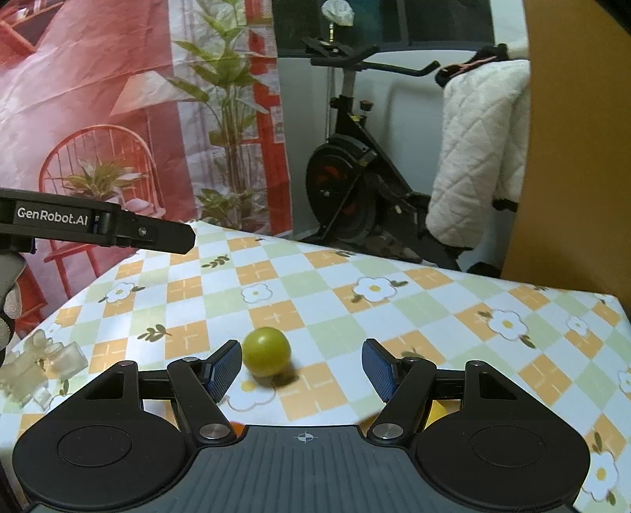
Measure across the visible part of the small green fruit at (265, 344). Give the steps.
Actual size: about 4.7 cm
Opposite edges: (264, 326), (269, 377)
Size in pixels = sqrt((269 - 264)^2 + (377 - 326)^2) = 51 px
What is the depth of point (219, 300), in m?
0.378
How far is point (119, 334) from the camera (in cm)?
32.9
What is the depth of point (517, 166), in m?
0.515
